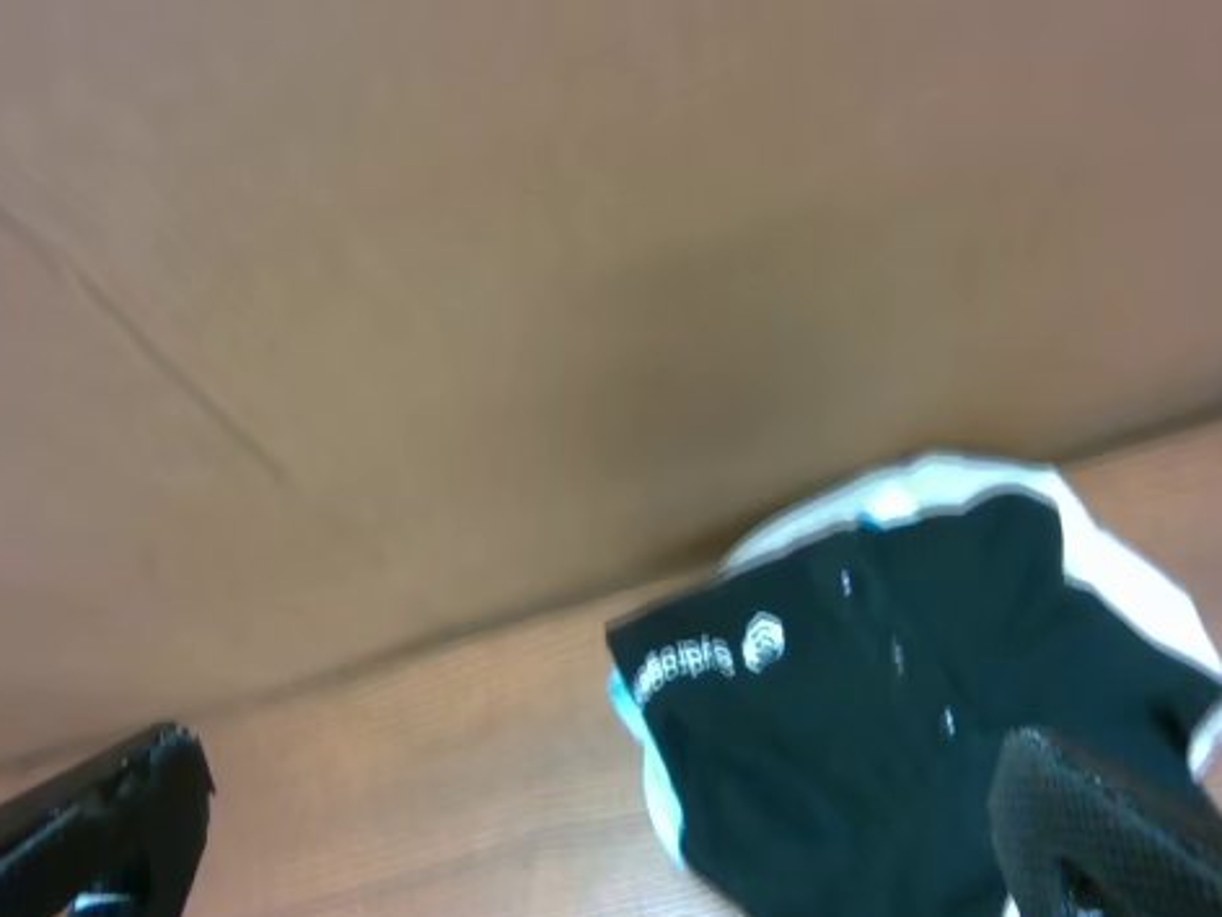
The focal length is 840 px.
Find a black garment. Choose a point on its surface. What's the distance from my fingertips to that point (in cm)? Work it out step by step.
Where the fingertips would meet: pixel (596, 771), depth ≈ 9.5 cm
Black garment: pixel (827, 752), depth ≈ 37.5 cm
Forward = object depth − fingertip depth = 37.5 − 9.5 = 28.0 cm
Right of the fingertips ≈ 10.3 cm
Down from the fingertips ≈ 9.5 cm
Straight-line distance = √(forward² + right² + down²) = √(28.0² + 10.3² + 9.5²) = 31.3 cm
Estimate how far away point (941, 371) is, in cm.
51.0
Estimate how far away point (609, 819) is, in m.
0.547
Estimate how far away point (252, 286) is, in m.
0.343
